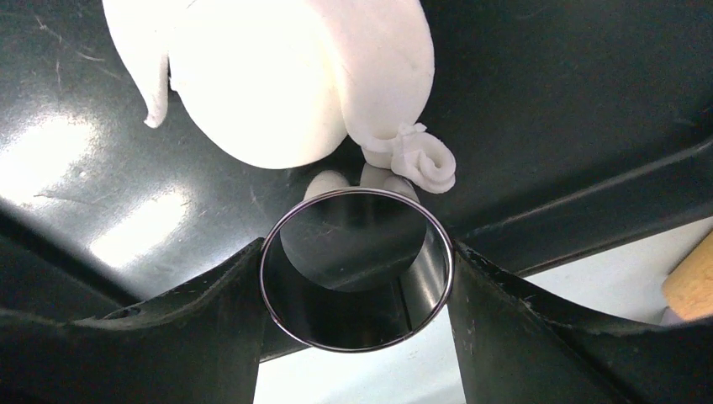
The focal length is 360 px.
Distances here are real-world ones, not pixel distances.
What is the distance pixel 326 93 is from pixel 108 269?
15.5cm

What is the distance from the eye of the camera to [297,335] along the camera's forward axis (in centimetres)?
13.2

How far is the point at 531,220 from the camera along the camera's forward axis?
17.6 centimetres

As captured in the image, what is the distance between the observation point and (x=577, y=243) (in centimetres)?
17.1

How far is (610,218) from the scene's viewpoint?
172 millimetres

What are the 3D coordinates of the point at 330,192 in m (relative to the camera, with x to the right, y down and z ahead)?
(-0.009, -0.004, 0.113)

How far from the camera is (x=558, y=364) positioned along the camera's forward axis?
6.3 centimetres

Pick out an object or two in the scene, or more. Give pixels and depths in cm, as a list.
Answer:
- steel cup [433,282]: 14.0 cm

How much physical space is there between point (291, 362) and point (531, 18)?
24.7 cm

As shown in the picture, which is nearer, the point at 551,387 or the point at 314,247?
the point at 551,387

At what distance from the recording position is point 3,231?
166mm

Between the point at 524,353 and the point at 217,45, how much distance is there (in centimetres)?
11.8

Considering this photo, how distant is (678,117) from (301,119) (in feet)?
0.504

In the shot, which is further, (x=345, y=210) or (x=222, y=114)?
(x=345, y=210)

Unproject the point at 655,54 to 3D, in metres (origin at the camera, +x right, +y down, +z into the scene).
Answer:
(0.108, -0.054, 0.130)

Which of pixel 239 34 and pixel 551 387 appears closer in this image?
pixel 551 387

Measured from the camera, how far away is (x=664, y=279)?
220 millimetres

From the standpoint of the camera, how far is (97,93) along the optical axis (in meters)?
0.128
